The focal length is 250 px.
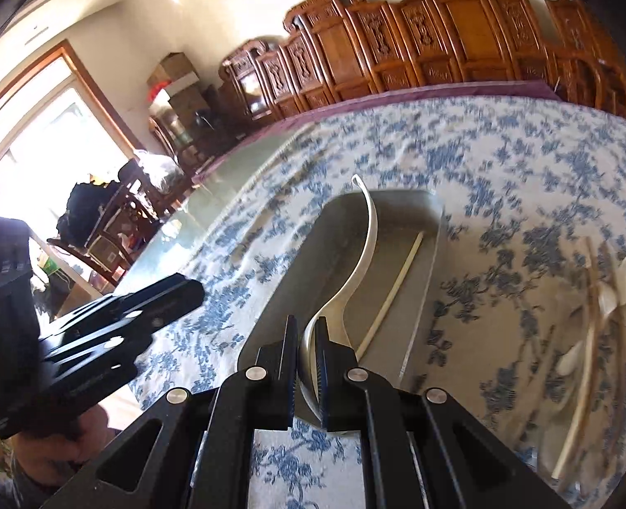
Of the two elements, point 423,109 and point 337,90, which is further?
point 337,90

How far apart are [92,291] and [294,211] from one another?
2.23 metres

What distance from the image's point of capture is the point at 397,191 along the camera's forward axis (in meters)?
0.23

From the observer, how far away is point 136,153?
64.75 inches

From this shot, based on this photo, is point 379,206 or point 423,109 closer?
point 379,206

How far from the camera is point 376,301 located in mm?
223

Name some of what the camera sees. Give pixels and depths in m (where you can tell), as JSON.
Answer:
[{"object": "tray", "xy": [427, 227], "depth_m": 0.234}, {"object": "chopstick", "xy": [394, 288], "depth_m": 0.222}, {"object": "white ladle", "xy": [363, 256]}]

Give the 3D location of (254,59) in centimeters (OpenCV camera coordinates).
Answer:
(-37.5, -129.5, 128.0)

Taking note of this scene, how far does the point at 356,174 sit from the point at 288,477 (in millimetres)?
399

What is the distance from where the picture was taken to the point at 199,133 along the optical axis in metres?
1.60

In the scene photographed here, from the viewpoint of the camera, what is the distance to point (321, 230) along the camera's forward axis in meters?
0.26

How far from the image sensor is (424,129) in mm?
397

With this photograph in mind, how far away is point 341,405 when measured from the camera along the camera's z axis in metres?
0.07

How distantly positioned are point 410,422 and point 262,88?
183.0 cm

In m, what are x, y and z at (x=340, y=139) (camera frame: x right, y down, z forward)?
(0.061, -0.253, 0.518)

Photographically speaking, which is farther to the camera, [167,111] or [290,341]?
[167,111]

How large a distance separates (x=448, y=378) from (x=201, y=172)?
166.0cm

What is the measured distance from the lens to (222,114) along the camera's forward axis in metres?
1.72
